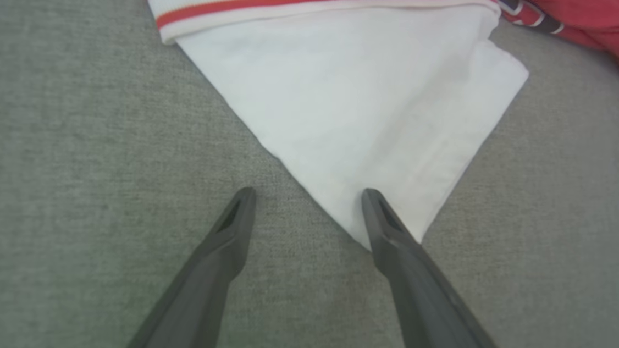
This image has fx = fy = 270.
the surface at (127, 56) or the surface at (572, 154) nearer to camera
The surface at (127, 56).
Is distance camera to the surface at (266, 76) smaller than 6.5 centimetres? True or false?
False.
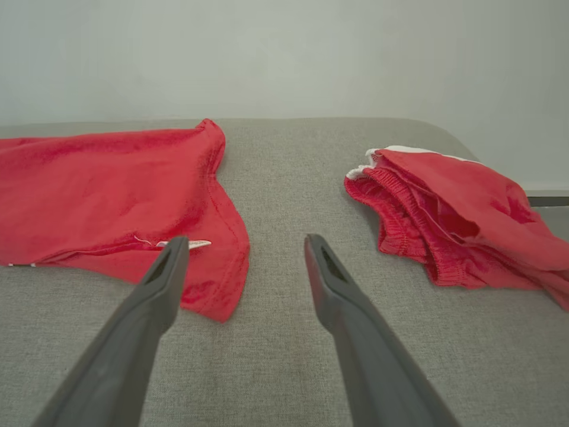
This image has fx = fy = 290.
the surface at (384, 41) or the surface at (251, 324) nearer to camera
The surface at (251, 324).
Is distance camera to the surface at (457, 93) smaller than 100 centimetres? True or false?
True.
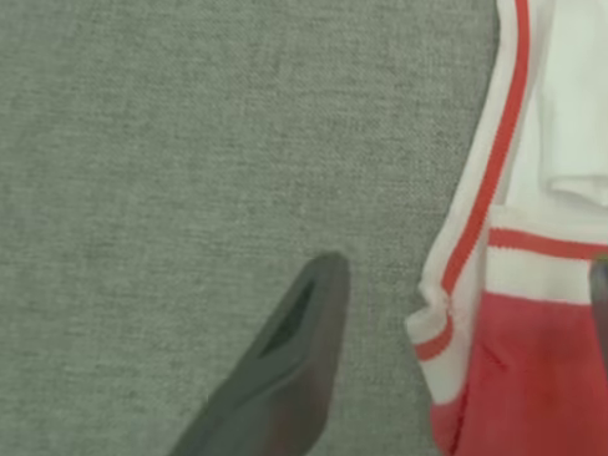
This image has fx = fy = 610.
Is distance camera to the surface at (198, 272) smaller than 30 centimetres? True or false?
True.
